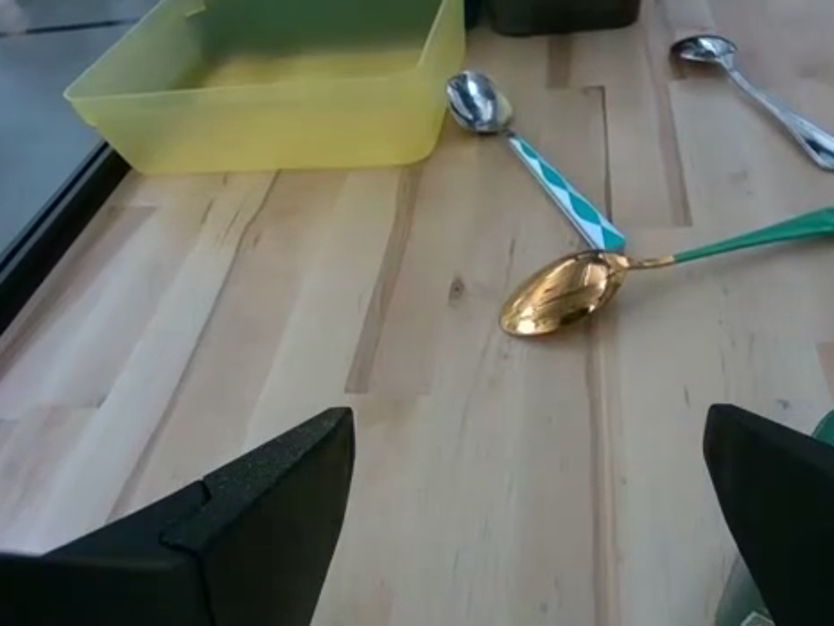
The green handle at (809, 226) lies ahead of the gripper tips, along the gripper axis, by 0.20 m.
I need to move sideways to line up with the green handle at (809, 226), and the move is 0.16 m right.
